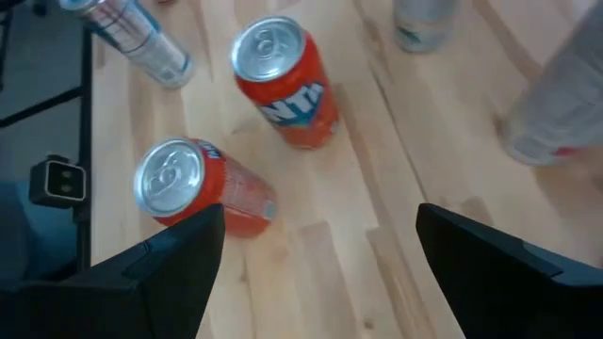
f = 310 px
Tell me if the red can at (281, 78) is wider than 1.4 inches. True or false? true
